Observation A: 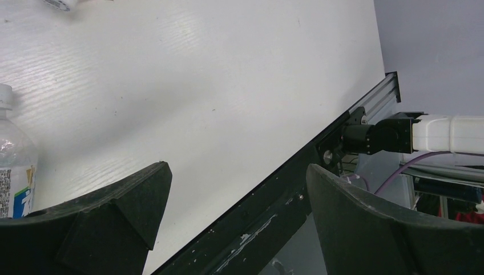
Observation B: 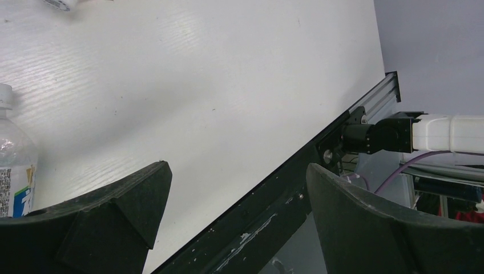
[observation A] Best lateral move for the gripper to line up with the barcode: left.
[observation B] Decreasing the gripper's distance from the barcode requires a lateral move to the left.
